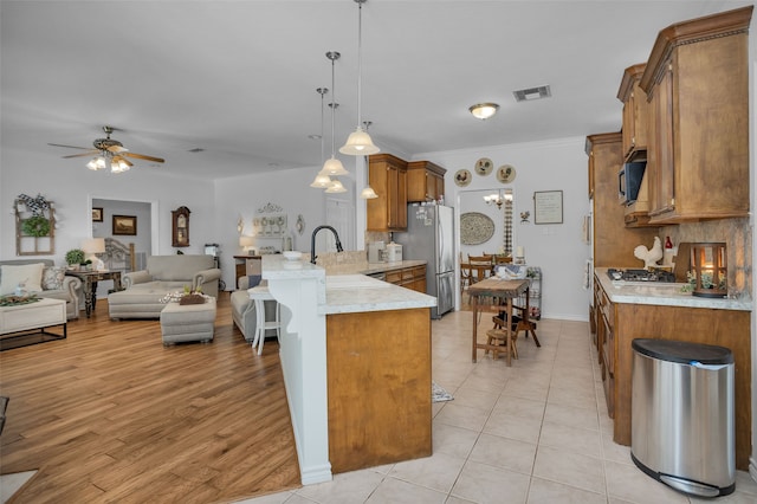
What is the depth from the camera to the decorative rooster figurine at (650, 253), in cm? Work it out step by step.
Edges: (634, 256), (661, 242)
True span across the view ≈ 28.2 cm
Span in the image = sqrt((661 - 634)^2 + (256 - 242)^2) = 30 px
Focal length ≈ 390 px
Distance = focal length * true span / span in the image = 390 * 28.2 / 30 = 366.6 cm
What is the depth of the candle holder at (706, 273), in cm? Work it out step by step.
Edges: (708, 243), (708, 297)
True span across the view ≈ 28.9 cm
Span in the image = 297 - 243 = 54 px
Distance = focal length * true span / span in the image = 390 * 28.9 / 54 = 208.7 cm
